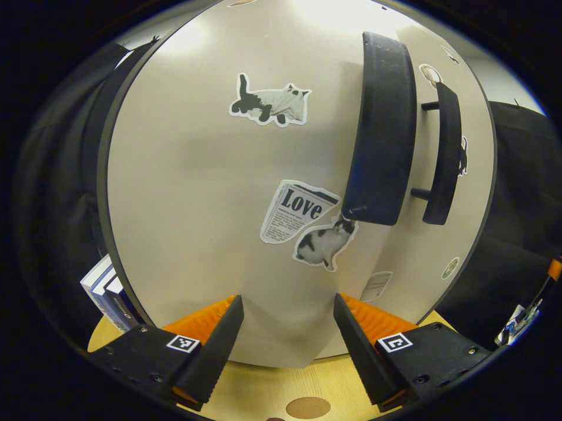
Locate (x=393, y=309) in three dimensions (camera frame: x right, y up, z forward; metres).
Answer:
(0.145, -0.147, 0.180)

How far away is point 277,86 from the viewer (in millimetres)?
89

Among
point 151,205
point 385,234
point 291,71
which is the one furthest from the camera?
point 385,234

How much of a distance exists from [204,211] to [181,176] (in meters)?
0.031

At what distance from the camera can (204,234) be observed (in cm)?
12.2

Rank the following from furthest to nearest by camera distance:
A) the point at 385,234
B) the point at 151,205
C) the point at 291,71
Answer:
1. the point at 385,234
2. the point at 151,205
3. the point at 291,71

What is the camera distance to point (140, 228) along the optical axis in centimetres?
11.8

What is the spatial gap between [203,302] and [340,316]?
121 mm

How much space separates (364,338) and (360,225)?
3.50 inches

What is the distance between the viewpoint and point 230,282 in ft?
0.448

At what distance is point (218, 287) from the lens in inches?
5.44

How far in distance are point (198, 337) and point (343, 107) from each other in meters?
0.177

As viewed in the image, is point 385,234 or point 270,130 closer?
point 270,130

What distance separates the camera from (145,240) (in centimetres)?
12.1

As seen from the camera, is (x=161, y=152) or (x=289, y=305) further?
(x=289, y=305)

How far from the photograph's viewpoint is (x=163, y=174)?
10.5 cm

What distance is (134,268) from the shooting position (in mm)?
131

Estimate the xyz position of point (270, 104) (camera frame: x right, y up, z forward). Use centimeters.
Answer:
(-0.7, 7.1, 9.4)

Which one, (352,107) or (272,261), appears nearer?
(352,107)

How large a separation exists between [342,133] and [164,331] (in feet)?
0.546

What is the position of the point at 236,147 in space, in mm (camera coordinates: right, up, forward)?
(-26, 42, 103)

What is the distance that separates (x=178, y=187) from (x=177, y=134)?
0.130 feet

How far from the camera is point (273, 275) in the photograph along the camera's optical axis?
0.136m
